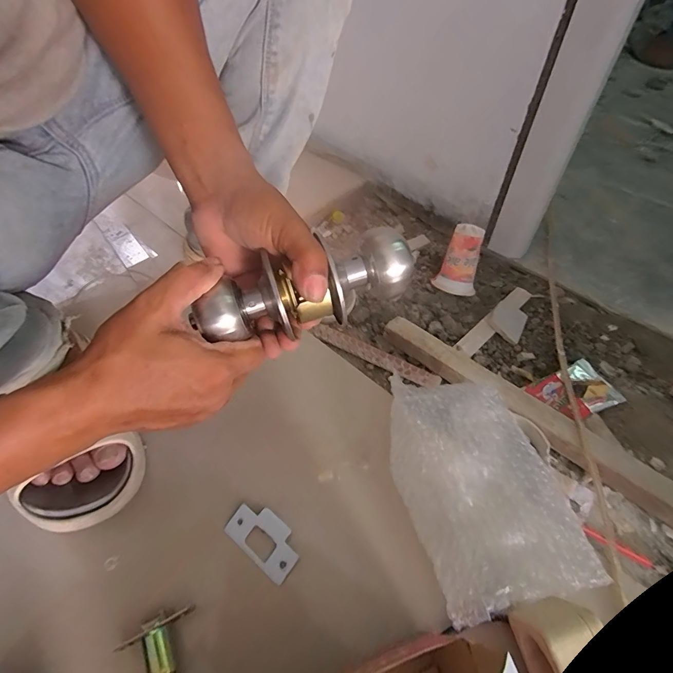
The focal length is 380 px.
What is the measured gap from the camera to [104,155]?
334mm

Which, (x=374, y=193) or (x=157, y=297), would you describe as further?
(x=374, y=193)

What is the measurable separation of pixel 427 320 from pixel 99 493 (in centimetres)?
44.0

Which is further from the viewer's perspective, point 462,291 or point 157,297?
point 462,291

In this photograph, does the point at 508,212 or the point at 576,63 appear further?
the point at 508,212

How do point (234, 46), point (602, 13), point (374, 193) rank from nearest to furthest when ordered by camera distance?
point (234, 46) → point (602, 13) → point (374, 193)

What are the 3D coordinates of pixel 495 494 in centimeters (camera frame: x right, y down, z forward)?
(13.0, 12.9, 30.8)

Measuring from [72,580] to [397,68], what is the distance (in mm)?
770

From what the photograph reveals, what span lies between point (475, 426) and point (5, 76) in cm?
42.5

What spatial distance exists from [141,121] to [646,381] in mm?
643

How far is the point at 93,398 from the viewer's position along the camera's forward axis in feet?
0.710

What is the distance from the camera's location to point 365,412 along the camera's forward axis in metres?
0.428

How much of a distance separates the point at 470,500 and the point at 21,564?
388mm

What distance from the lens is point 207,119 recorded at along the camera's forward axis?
265 mm

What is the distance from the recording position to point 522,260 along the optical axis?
642mm

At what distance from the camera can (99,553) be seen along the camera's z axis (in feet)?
1.093

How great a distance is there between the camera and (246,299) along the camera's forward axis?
276mm

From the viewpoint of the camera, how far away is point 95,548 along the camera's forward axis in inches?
13.19

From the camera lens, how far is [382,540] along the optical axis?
0.342 meters

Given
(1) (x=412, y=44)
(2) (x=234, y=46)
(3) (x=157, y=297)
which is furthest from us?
(1) (x=412, y=44)

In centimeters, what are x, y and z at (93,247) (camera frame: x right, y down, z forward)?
(-40.2, -14.7, 62.3)

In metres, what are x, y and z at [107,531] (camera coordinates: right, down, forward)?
(-0.209, 0.177, 0.343)

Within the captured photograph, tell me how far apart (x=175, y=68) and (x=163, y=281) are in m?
0.149
